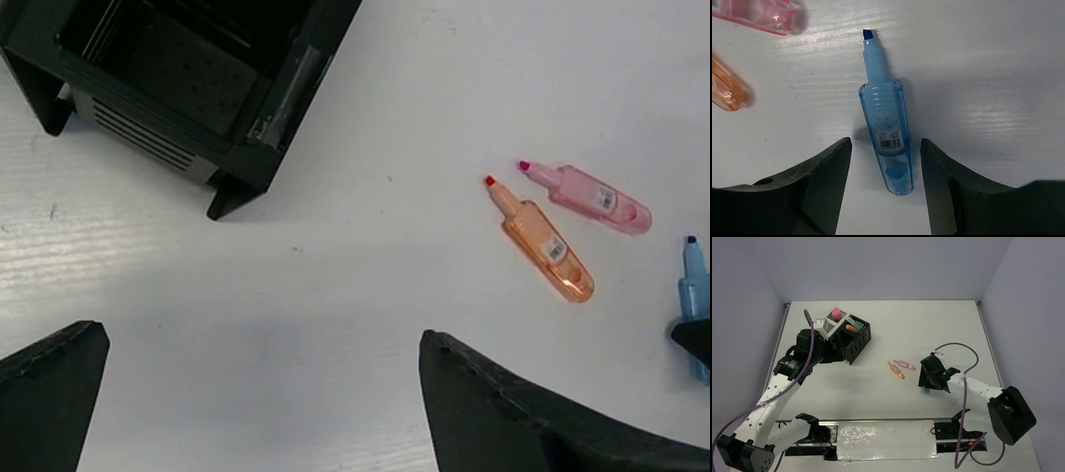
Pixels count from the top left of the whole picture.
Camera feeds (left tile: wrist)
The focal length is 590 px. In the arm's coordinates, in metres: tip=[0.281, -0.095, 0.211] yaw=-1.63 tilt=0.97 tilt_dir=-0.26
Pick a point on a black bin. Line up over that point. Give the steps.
Black bin: at (186, 54)
Going straight down, the gripper lands at: (179, 320)
Error right in the picture ≈ -0.002 m
Error up in the picture ≈ 0.148 m
Picture right, in the arm's axes = (cos(yaw), sin(yaw)) = (cos(-1.63), sin(-1.63)) = (-0.059, -0.998)
Picture up, in the arm's axes = (-sin(yaw), cos(yaw)) = (0.998, -0.059)
Move = error right * picture right + error up * picture up = -0.002 * (-0.059, -0.998) + 0.148 * (0.998, -0.059) = (0.148, -0.007) m
New position = tip + move = (0.281, -0.095) + (0.148, -0.007) = (0.429, -0.102) m
Distance to move = sqrt(0.148^2 + (-0.007)^2) = 0.148 m
Lined up before the move (within 0.02 m)? 0.148 >= 0.02, so no
